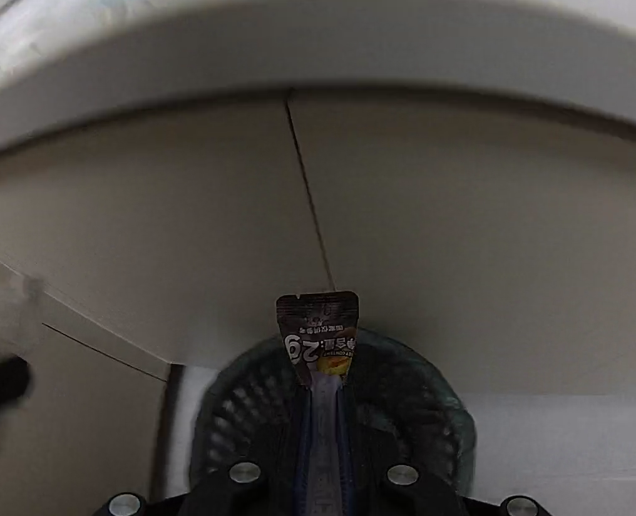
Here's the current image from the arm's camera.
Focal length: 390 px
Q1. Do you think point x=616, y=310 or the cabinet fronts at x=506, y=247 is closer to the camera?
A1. the cabinet fronts at x=506, y=247

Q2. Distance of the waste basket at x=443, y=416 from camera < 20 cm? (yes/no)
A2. no

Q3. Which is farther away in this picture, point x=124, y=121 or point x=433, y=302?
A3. point x=433, y=302

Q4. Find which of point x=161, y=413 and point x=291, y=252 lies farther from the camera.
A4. point x=161, y=413

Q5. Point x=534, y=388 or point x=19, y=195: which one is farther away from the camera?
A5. point x=534, y=388

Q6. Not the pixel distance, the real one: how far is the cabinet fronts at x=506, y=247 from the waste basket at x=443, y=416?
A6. 18.1 cm

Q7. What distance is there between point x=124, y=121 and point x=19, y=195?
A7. 15.6 cm

